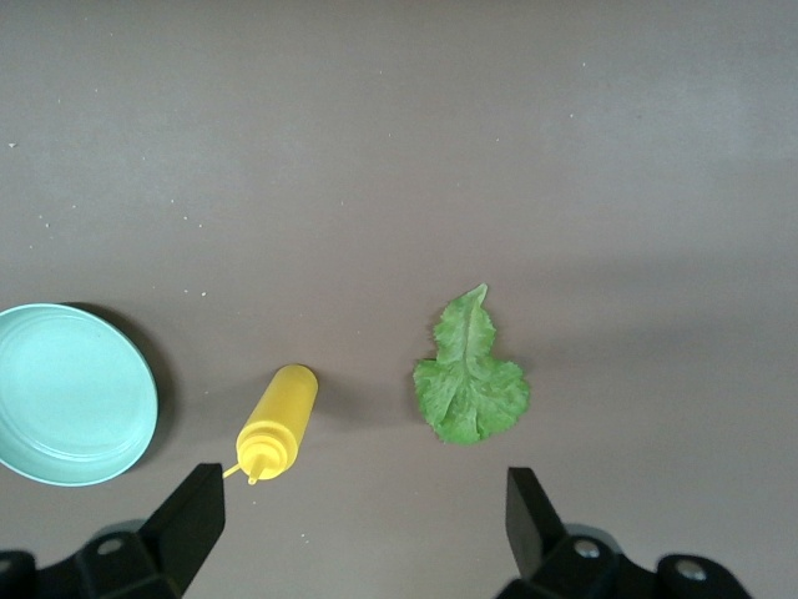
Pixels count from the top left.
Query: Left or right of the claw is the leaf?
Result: right
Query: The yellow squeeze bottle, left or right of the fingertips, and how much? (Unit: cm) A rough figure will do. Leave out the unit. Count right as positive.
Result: -9
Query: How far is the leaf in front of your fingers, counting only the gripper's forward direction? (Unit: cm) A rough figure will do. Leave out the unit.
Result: 33
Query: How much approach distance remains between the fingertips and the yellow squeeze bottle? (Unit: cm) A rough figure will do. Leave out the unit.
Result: 19
